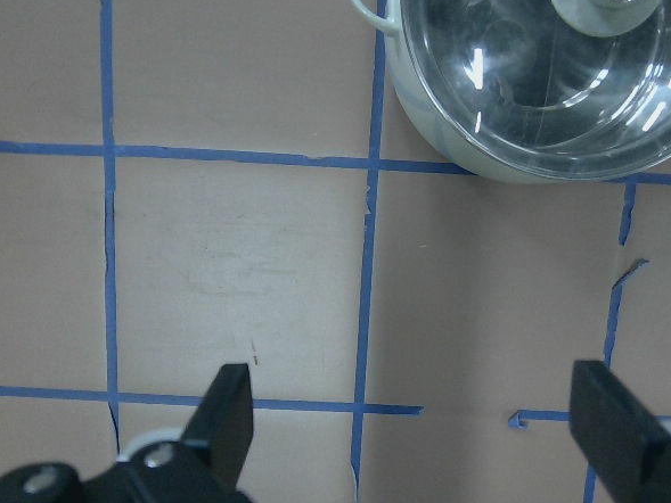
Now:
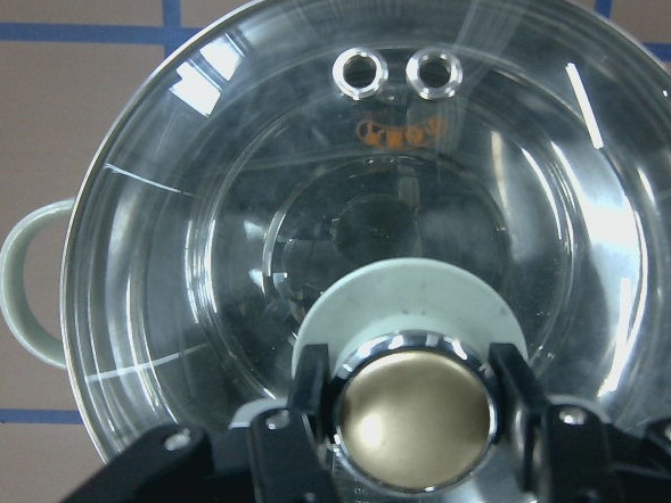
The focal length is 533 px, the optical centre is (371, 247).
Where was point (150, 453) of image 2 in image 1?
on the gripper
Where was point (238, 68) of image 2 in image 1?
out of view
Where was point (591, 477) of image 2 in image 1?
on the gripper
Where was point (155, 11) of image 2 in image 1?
out of view
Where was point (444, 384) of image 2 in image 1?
out of view
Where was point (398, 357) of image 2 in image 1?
out of view
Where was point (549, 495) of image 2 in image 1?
on the gripper
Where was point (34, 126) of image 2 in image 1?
out of view
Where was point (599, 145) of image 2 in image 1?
out of view
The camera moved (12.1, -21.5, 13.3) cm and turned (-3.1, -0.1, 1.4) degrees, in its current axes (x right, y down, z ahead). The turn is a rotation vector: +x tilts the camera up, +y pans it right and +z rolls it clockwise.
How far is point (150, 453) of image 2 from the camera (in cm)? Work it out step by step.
Same point in image 1: it moves with the camera, so can't triangulate
Depth by eye: about 10.1 cm
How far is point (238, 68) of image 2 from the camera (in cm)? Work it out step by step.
Same point in image 1: out of view, so can't triangulate
Depth by eye: about 18.4 cm
